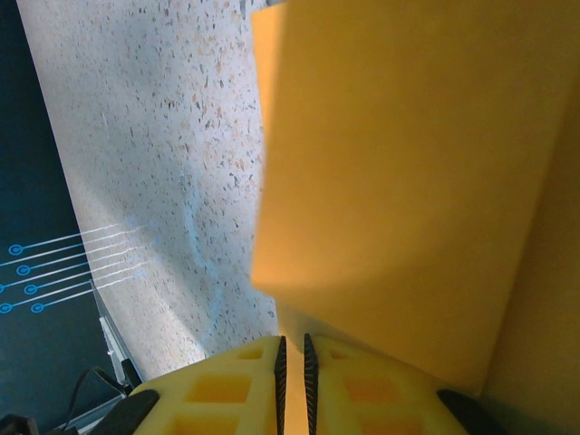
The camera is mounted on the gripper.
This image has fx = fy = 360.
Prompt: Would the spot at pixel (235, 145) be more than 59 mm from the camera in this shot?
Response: yes

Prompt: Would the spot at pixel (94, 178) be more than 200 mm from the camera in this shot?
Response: yes

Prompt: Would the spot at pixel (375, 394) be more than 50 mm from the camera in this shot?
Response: yes

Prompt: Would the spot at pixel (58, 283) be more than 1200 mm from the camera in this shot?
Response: no

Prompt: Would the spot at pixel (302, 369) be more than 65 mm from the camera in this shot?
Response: yes

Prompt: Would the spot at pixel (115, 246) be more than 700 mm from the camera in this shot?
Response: no

